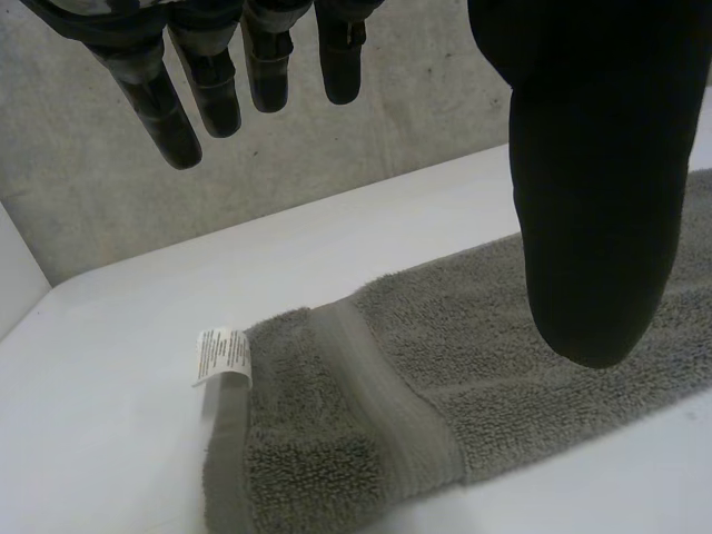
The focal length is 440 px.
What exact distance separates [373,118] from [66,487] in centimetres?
62.1

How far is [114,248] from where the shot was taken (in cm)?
67.7

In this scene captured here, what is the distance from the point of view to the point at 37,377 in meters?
0.418

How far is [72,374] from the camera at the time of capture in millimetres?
412

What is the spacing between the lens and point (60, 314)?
543 mm

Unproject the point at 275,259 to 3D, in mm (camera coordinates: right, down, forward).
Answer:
(-102, -14, 544)

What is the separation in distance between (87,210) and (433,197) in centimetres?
51.1

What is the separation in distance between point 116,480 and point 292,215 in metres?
0.471

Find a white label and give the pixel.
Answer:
[224,356]

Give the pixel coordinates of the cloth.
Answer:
(367, 412)

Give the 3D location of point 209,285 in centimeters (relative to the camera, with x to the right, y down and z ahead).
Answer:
(-17.7, 1.8, 52.5)

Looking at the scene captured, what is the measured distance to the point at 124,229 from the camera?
672mm

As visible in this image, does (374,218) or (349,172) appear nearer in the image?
(374,218)

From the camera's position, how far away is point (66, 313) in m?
0.543

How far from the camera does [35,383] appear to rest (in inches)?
16.14

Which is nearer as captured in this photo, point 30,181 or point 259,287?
point 259,287

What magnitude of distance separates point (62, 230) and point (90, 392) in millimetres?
380

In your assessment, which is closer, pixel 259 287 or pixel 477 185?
pixel 259 287

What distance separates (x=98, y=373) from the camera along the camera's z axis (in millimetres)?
404
